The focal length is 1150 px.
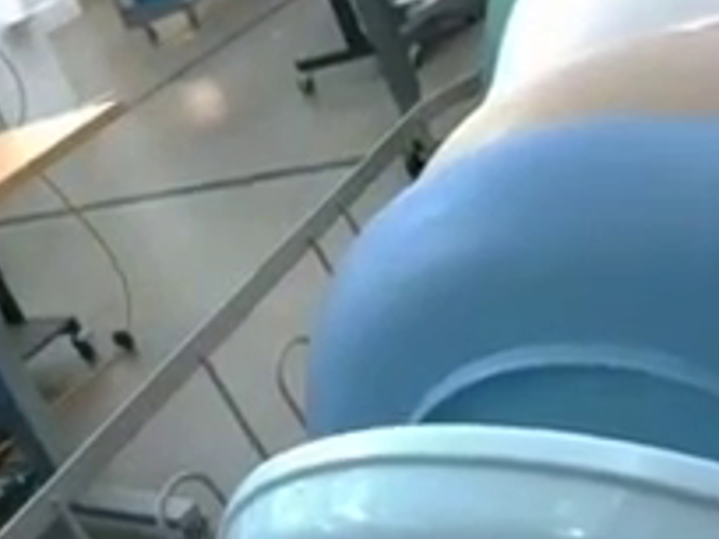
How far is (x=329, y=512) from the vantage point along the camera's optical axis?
21.0 cm

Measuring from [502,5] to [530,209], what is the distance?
0.766 ft

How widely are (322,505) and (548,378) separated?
0.198 ft

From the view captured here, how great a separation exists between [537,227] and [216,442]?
7.499 feet

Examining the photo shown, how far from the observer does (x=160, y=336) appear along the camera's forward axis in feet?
10.257

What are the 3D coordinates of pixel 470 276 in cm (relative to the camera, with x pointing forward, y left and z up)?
(25.1, -2.3, -0.2)

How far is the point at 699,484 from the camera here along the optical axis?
0.602 ft

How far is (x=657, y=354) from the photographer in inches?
9.26

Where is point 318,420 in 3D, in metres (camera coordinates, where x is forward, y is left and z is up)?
(0.289, 0.011, -0.039)

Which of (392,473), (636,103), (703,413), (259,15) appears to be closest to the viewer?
(392,473)

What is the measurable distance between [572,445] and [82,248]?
376.3cm

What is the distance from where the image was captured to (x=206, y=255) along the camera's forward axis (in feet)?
11.647

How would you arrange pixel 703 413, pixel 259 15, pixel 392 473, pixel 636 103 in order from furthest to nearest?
pixel 259 15 → pixel 636 103 → pixel 703 413 → pixel 392 473

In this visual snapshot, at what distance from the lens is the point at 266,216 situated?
363.0 centimetres

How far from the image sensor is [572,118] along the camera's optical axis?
0.919 ft

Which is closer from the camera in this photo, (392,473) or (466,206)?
(392,473)

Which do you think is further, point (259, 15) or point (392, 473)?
point (259, 15)

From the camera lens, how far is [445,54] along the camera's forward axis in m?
3.829

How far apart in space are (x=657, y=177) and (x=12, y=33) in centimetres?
507.2

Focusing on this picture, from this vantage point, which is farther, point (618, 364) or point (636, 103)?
point (636, 103)

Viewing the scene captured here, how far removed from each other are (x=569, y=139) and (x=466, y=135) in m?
0.051

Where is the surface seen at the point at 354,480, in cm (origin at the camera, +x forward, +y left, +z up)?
(21.0, 0.1, -3.9)

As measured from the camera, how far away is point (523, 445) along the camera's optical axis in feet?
0.638
